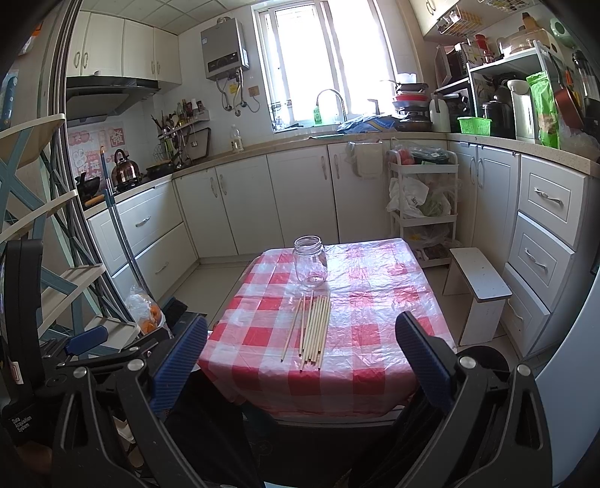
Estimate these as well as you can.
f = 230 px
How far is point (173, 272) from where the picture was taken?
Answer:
about 1.454 metres
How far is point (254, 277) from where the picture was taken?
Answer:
about 0.686 metres
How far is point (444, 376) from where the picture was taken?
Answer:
about 0.065 metres
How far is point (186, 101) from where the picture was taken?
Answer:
about 1.598 metres
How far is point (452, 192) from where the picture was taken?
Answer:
about 1.030 metres
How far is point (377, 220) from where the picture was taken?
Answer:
about 1.365 metres
